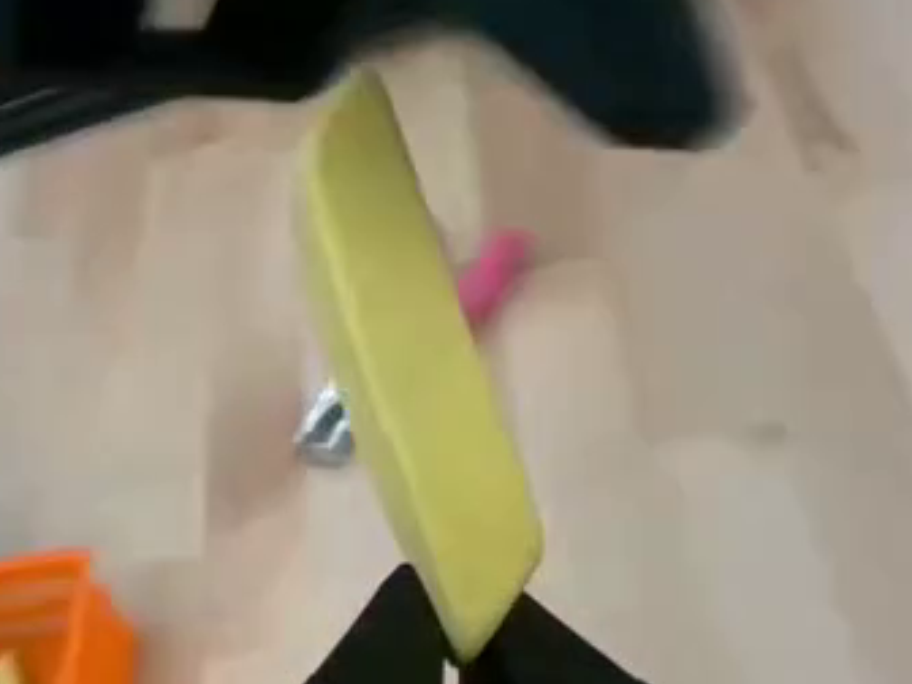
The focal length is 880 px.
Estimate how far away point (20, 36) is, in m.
0.126
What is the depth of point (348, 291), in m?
0.086
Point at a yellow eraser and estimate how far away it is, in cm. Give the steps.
Position in the image: (438, 451)
Edges: (342, 392), (473, 345)
Size in pixels = √((473 − 342)² + (392 − 345)²) = 139 px
Physical size ≈ 1.4 cm
Distance = focal length × physical size ÷ size in pixels = 880 × 1.4 ÷ 139 = 8.9 cm
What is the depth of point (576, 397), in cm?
36.1
